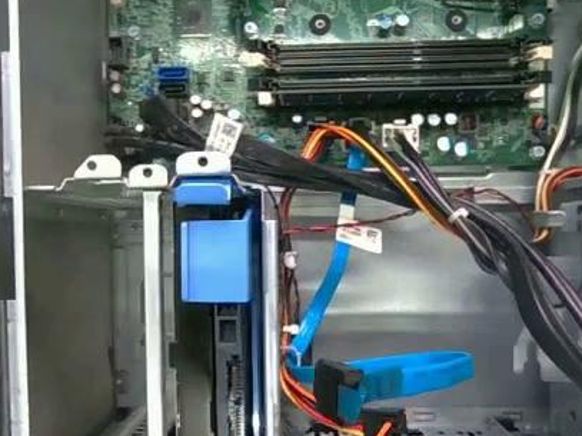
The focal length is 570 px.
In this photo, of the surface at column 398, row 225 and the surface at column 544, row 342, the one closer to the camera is the surface at column 544, row 342.
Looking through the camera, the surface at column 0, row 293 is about 16.9cm away.
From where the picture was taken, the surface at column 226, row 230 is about 18.0cm away.
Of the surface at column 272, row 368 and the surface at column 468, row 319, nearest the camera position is the surface at column 272, row 368.
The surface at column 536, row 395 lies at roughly 33.2cm from the camera.
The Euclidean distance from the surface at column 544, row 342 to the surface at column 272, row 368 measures 10.6cm.
